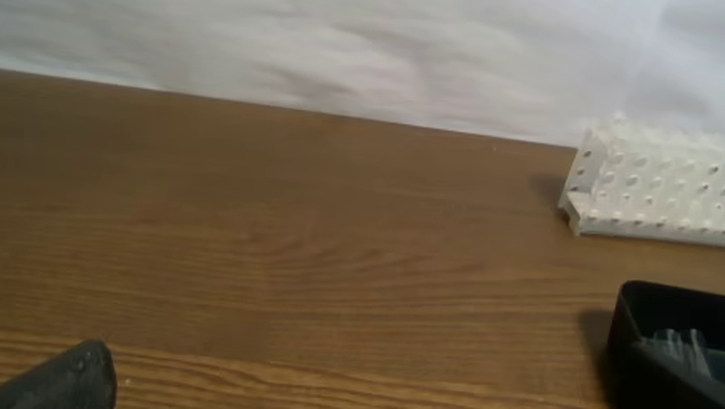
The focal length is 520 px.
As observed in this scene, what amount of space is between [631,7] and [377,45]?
0.920ft

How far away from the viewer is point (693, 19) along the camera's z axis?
55.2 centimetres

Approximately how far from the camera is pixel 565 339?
360mm

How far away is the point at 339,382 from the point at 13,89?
527 millimetres

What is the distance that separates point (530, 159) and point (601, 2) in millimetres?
186

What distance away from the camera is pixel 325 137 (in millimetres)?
576

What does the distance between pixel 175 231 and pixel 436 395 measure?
23.2 cm

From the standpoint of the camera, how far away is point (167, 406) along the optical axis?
282 mm

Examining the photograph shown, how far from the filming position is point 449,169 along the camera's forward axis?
1.804 ft

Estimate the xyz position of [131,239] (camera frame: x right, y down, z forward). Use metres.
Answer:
(-0.175, 0.026, 0.391)

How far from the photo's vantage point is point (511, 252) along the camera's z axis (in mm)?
438

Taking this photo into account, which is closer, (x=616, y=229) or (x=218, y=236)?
(x=218, y=236)

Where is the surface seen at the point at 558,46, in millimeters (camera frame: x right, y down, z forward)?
(223, -179, 575)

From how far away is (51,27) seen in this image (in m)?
0.593

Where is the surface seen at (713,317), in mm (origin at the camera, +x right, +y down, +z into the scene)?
(236, 76, 346)

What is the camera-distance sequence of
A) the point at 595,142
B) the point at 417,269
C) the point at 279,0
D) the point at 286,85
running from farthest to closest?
1. the point at 286,85
2. the point at 279,0
3. the point at 595,142
4. the point at 417,269

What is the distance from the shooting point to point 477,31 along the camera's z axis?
0.570m

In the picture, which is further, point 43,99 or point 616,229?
point 43,99

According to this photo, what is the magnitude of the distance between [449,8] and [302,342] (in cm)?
40.3

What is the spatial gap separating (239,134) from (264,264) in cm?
21.8

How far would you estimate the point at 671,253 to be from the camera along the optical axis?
465 millimetres

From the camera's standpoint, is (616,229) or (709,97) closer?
(616,229)

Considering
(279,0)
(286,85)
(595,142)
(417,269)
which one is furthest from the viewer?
(286,85)
